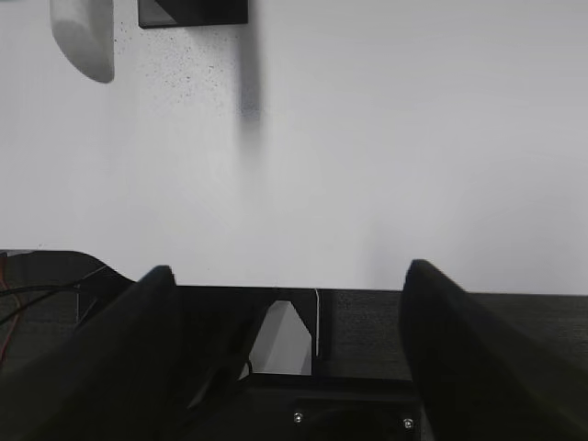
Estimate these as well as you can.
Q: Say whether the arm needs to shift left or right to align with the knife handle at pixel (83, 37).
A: Left, I think.
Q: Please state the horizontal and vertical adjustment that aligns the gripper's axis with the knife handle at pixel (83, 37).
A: It's 77 millimetres to the left and 59 millimetres up.
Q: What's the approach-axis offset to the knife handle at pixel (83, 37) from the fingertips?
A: Estimated 86 millimetres.
